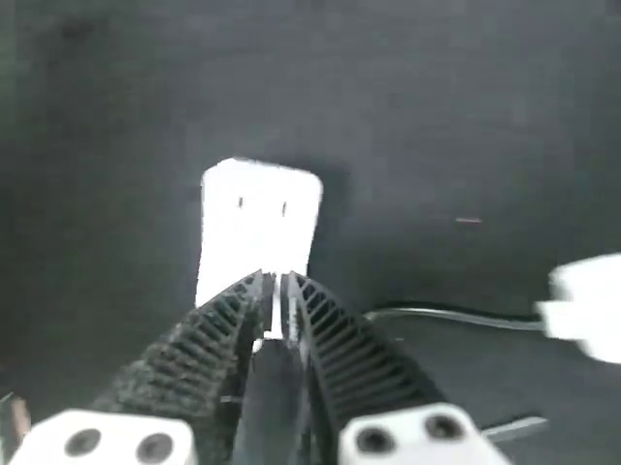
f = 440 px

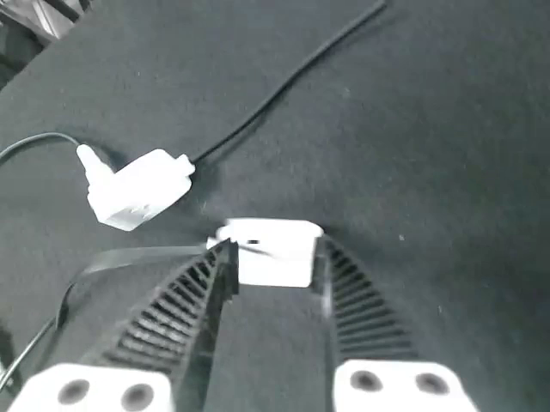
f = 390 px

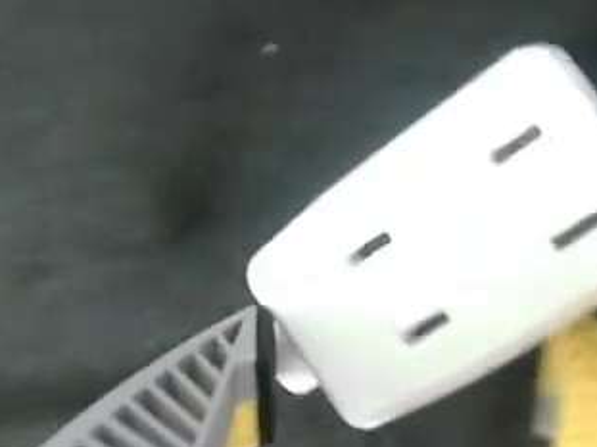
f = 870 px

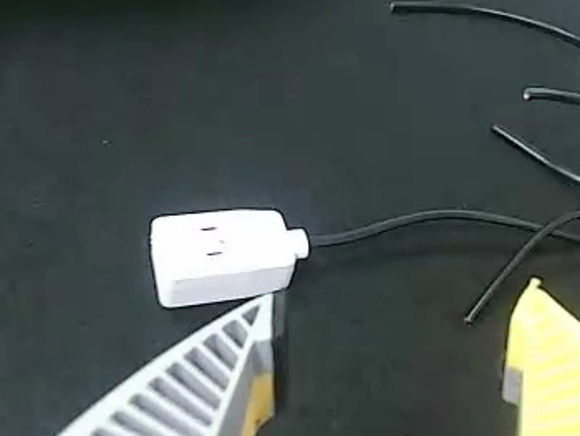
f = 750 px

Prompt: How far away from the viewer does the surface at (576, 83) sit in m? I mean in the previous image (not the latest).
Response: It's 0.102 m away.

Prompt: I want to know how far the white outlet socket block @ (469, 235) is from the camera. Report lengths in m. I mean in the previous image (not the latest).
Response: 0.109 m or so.

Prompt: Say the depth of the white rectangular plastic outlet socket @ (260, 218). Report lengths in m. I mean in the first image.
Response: Approximately 0.134 m.

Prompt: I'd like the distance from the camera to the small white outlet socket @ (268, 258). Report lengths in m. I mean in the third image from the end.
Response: Roughly 0.167 m.

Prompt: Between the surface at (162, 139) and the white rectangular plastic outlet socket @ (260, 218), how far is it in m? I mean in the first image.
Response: Looks like 0.039 m.

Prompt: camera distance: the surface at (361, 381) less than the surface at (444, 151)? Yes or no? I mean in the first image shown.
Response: Yes

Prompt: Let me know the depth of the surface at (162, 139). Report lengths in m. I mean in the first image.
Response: Maybe 0.135 m.

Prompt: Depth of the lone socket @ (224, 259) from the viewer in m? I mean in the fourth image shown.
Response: 0.268 m from the camera.

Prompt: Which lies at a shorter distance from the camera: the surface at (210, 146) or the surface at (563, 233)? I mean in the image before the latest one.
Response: The surface at (563, 233) is nearer.

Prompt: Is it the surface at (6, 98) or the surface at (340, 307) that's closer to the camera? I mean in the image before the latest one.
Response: The surface at (340, 307) is the nearer one.

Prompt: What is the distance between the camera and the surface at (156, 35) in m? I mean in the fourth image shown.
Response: It's about 0.375 m away.

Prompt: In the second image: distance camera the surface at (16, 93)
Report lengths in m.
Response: Around 0.280 m.

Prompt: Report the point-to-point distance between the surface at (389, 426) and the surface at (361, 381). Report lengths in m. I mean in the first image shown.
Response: approx 0.015 m

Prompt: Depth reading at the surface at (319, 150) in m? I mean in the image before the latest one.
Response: 0.124 m.

